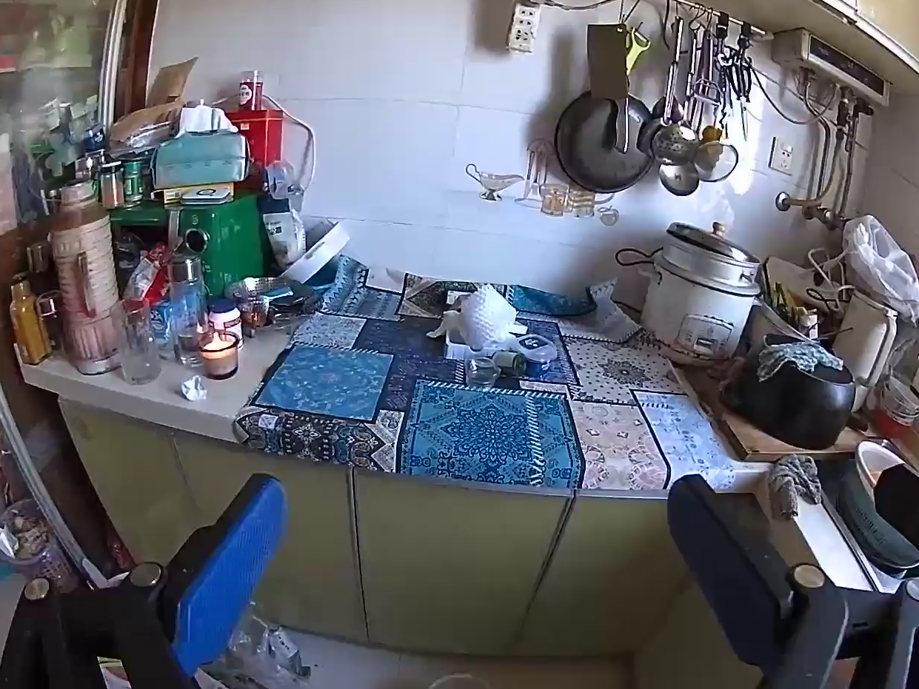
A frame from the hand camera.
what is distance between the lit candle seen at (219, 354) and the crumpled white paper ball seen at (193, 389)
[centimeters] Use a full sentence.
A string stretched from the lit candle seen at (219, 354) to the crumpled white paper ball seen at (193, 389) would measure 7 cm.
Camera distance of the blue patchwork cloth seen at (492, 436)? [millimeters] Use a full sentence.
From the lens, the blue patchwork cloth seen at (492, 436) is about 616 mm away.
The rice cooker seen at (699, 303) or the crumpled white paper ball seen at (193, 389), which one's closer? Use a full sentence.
Looking at the crumpled white paper ball seen at (193, 389) and the rice cooker seen at (699, 303), the camera sits closer to the crumpled white paper ball.
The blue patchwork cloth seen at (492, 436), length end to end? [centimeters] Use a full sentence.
The longest measurement of the blue patchwork cloth seen at (492, 436) is around 24 cm.
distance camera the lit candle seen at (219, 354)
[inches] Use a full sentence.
Measured from the camera, the lit candle seen at (219, 354) is 24 in away.
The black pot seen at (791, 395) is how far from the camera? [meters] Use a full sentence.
The black pot seen at (791, 395) is at a depth of 0.61 m.
